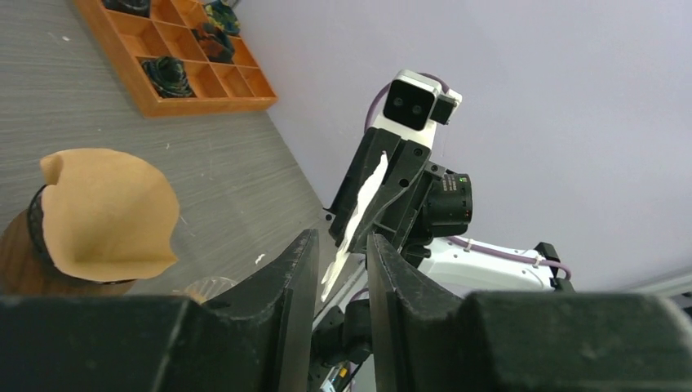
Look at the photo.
**Between the point at (127, 202) and the point at (587, 166), what's the distance? Answer in inches. Use a full sentence.**
The point at (127, 202) and the point at (587, 166) are 29.6 inches apart.

**Depth reading at the point at (101, 255)? Answer in inches. Use a full sentence.**
The estimated depth of the point at (101, 255) from the camera is 11.6 inches.

**which one closer to camera, the point at (255, 180) or the point at (192, 169)? Use a full sentence.**
Comparing how far the point at (255, 180) and the point at (192, 169) are from the camera, the nearer is the point at (192, 169).

**For the log: distance between the point at (255, 180) and the point at (101, 255)? Answer in inches. Use a full sentence.**
The real-world distance between the point at (255, 180) and the point at (101, 255) is approximately 17.5 inches.

**Which has the larger depth value, the point at (127, 202) or the point at (560, 189)? Use a full sentence.**
For the point at (127, 202) versus the point at (560, 189), the deeper object is the point at (560, 189).

**Estimate the distance between the camera and the point at (587, 166). Answer in inches. Use a full sentence.**
Along the camera's viewing axis, the point at (587, 166) is 26.5 inches out.

**what is distance between the point at (490, 282) and the point at (560, 189)
Answer in inches. Use a full sentence.**
In the real scene, the point at (490, 282) and the point at (560, 189) are separated by 14.9 inches, point to point.

